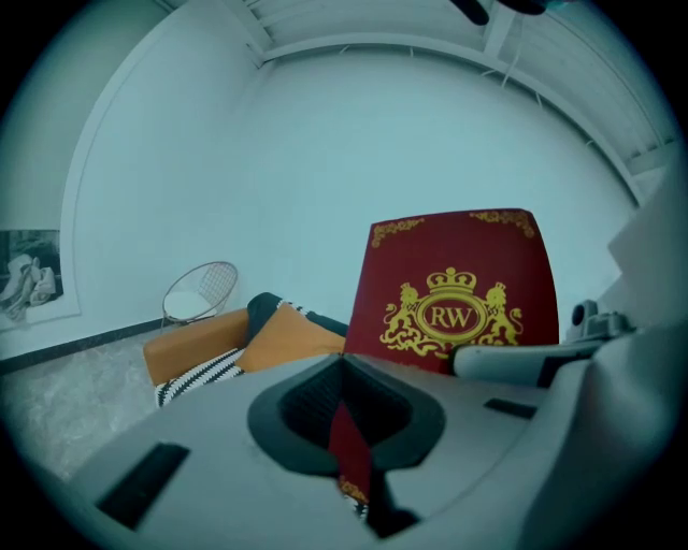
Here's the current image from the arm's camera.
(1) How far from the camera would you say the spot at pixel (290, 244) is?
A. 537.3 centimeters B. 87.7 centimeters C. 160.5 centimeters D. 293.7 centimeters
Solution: B. 87.7 centimeters
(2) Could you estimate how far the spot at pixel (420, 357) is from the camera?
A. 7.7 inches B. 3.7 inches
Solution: B. 3.7 inches
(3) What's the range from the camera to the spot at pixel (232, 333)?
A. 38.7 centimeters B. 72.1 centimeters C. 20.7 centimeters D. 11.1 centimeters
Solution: B. 72.1 centimeters
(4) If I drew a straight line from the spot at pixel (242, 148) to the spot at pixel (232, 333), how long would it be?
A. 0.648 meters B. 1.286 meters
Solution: B. 1.286 meters
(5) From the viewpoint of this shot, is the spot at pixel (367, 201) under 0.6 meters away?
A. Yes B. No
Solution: B. No
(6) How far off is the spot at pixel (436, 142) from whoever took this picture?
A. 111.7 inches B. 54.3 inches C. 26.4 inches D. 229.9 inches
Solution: C. 26.4 inches
